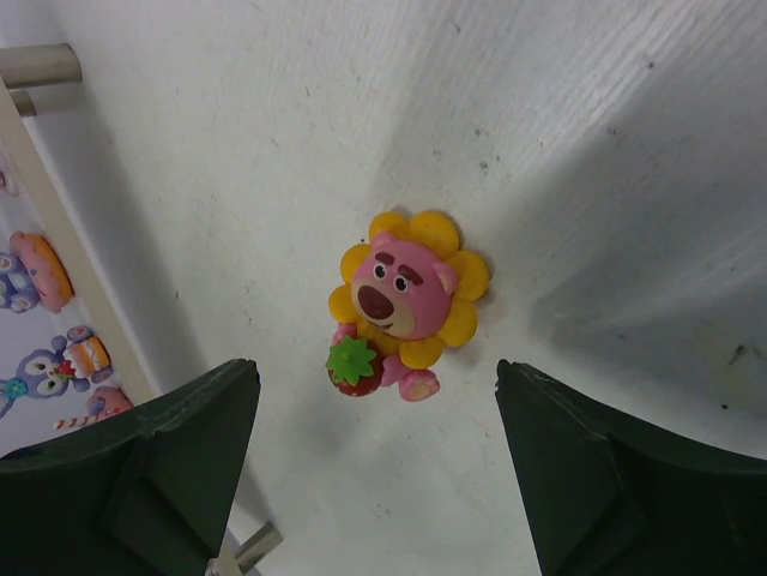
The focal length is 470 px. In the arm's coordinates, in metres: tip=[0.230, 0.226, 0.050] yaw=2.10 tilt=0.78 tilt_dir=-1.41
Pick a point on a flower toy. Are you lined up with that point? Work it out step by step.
Flower toy: pixel (403, 305)
Going straight down, the gripper lands at: (398, 327)
Gap right in the picture ≈ 0.000 m
Gap up in the picture ≈ 0.007 m
Picture right, in the arm's axes = (cos(yaw), sin(yaw)) = (cos(2.10), sin(2.10)) = (-0.505, 0.863)
Picture up, in the arm's axes = (-sin(yaw), cos(yaw)) = (-0.863, -0.505)
Move = gap right × picture right + gap up × picture up = 0.000 × (-0.505, 0.863) + 0.007 × (-0.863, -0.505) = (-0.006, -0.004) m
New position = tip + move = (0.230, 0.226) + (-0.006, -0.004) = (0.224, 0.222) m
Distance to move = √((-0.006)² + (-0.004)²) = 0.007 m
Lined up (within 0.02 m)? 0.007 < 0.02, so yes
